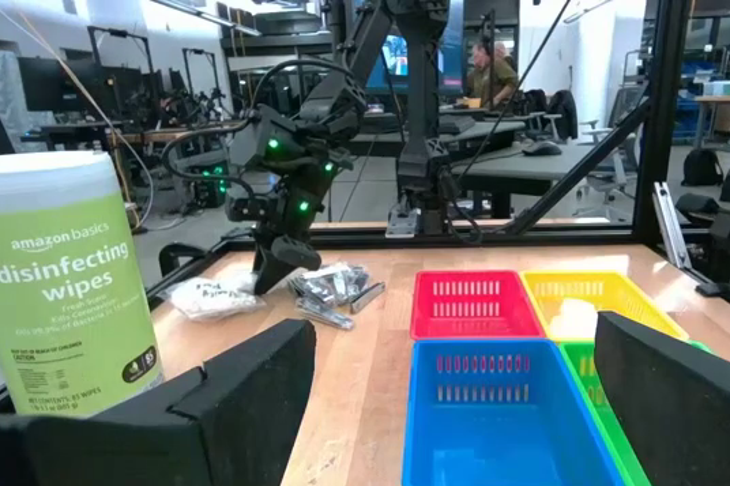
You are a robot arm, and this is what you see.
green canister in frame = Yes
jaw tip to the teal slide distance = Not in view
